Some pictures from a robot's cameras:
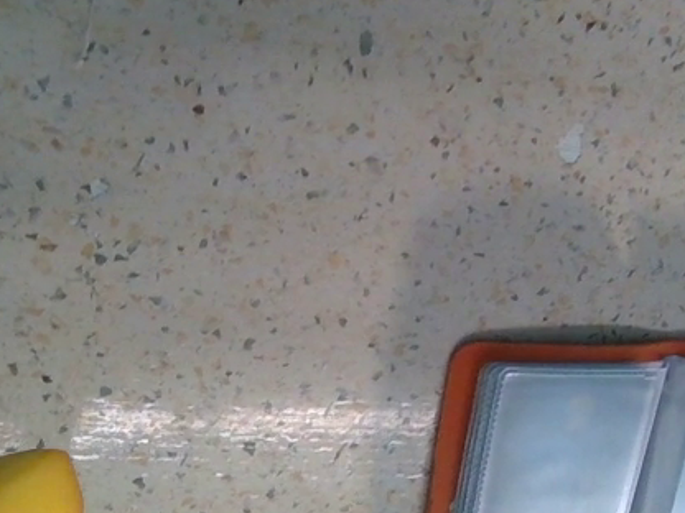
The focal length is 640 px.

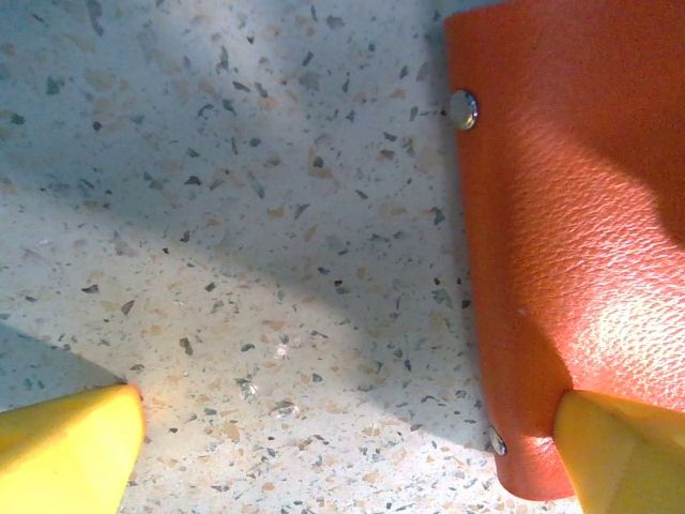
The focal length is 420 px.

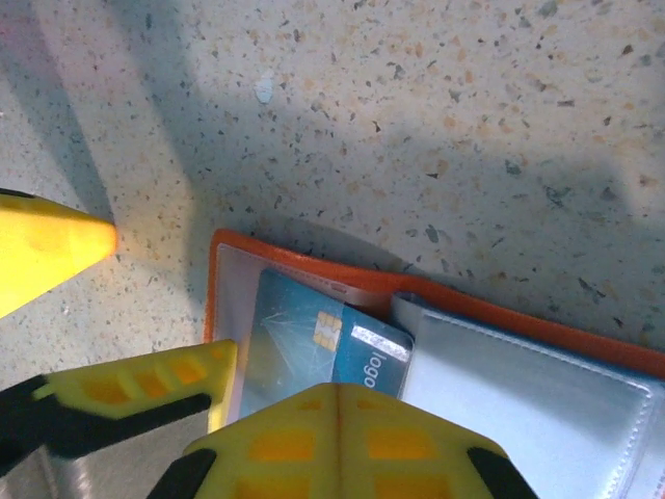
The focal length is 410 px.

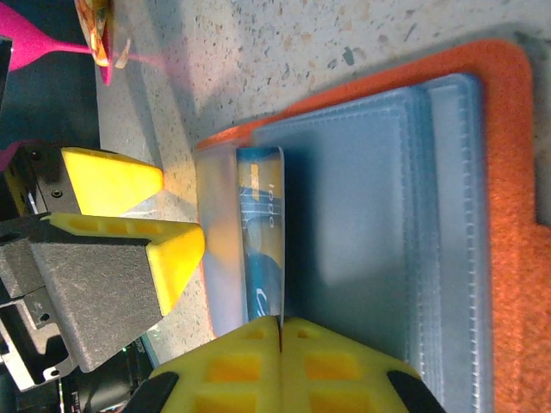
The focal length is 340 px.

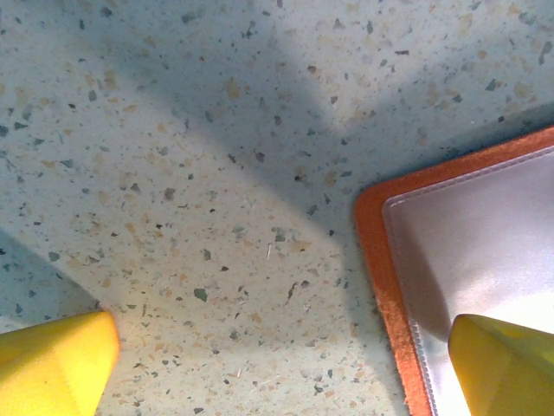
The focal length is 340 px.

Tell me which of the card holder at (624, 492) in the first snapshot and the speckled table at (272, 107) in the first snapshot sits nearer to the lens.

the speckled table

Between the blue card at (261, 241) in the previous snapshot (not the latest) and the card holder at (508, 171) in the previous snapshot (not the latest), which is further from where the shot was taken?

the blue card

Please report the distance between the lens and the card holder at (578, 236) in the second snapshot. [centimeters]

7.2 cm

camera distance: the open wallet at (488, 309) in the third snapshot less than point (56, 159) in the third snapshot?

yes

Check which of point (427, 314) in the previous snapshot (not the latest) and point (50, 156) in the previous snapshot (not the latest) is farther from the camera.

point (50, 156) in the previous snapshot (not the latest)

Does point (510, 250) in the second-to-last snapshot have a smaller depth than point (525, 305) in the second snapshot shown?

yes

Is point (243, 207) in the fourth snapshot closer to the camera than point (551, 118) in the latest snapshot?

no

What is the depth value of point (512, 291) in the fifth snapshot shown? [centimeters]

9.5 cm

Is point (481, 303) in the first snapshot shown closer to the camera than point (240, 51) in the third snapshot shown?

no

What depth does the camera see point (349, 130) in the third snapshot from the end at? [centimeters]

12.1 cm

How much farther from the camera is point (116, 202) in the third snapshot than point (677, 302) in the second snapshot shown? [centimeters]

10.8 cm

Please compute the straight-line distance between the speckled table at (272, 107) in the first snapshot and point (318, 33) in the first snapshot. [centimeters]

2.0 cm

